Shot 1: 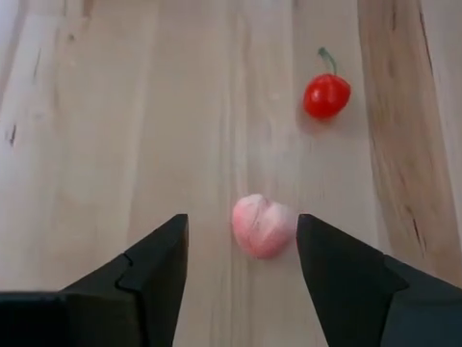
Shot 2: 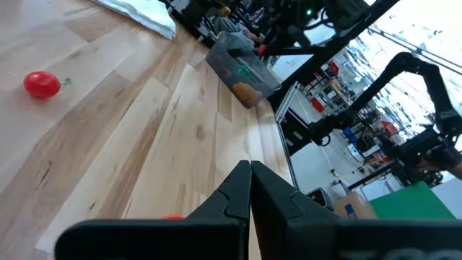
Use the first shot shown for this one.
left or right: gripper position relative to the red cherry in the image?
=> left
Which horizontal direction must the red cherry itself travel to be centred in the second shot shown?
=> right
